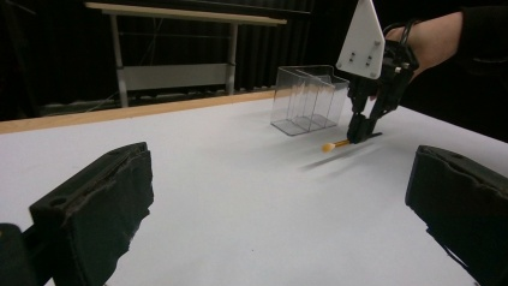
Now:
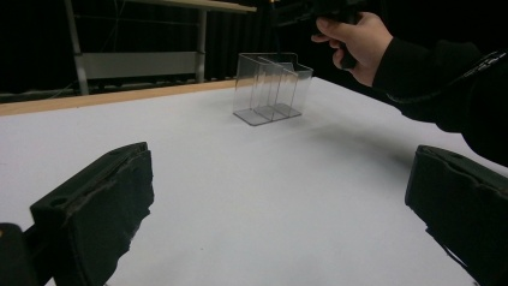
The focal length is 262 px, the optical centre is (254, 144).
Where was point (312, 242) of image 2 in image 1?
[356, 250]
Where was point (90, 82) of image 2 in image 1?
[129, 93]
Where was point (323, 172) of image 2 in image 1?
[362, 182]
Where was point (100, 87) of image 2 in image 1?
[137, 97]
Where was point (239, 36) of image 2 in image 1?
[268, 48]
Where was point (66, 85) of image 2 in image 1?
[108, 96]
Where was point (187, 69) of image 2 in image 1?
[218, 80]
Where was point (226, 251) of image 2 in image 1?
[273, 255]
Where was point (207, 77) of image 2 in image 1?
[236, 87]
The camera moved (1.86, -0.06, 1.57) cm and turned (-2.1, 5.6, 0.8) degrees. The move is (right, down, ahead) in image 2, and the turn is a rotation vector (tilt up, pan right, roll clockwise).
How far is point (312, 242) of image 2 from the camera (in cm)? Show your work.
Match in image 1: (356, 250)
Lens distortion: small
With the camera's turn undone = (356, 250) rotated by (2.1, -5.6, -0.8) degrees = (328, 235)
Shift in x = 328 - 312 = 16 px
Pixels from centre = 328 - 254 = 74 px
Depth = (focal length * move right - pixels from centre * move ahead) / shift = (262 * 1.86 - 74 * 1.57) / 16 = (487.32 - 116.18) / 16 = 371.14 / 16 = 23.2 cm
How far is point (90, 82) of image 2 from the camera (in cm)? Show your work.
Match in image 1: (129, 93)
Lens distortion: small
With the camera's turn undone = (129, 93) rotated by (2.1, -5.6, -0.8) degrees = (94, 82)
Shift in x = 94 - 90 = 4 px, too small to triangulate
Depth by eye: about 183.8 cm
